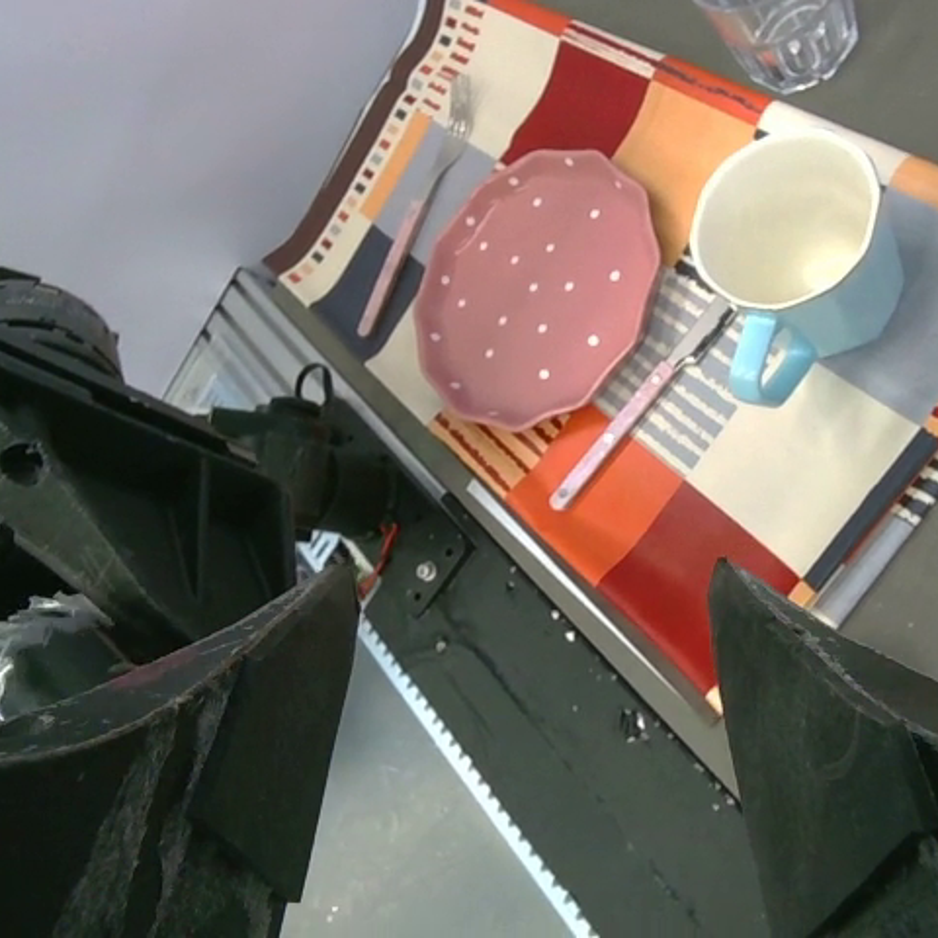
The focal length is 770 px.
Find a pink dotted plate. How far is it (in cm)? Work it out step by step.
Pixel: (542, 272)
Edge pixels: (447, 402), (628, 179)
Apparent span = √((628 − 447)² + (402 − 179)²) = 287 px
Physical span ≈ 19.1 cm
Distance from the camera = focal length × physical span ÷ apparent span = 770 × 19.1 ÷ 287 = 51.2 cm
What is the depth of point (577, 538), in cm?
48.2
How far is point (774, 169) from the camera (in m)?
0.35
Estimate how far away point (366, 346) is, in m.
0.62
